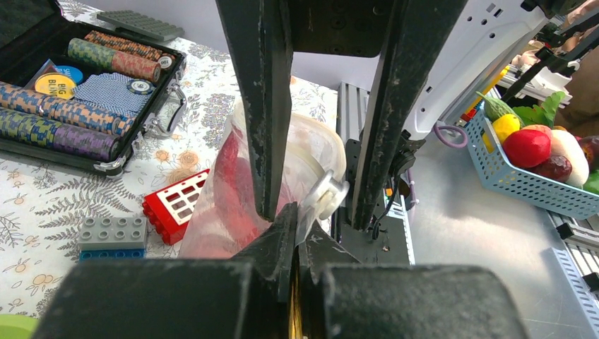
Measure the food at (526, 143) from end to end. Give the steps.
True size ≈ 7.6 cm
Opposite edges: (520, 130), (537, 165)
Size in pixels = sqrt((537 - 520)^2 + (165 - 130)^2) = 39 px
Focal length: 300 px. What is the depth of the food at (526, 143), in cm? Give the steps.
Depth = focal length * true size / size in pixels = 300 * 7.6 / 39 = 58.5 cm
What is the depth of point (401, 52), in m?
0.080
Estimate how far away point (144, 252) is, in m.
0.353
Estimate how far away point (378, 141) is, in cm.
9.1
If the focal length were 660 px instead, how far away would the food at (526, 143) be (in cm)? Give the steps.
Depth = focal length * true size / size in pixels = 660 * 7.6 / 39 = 128.6 cm
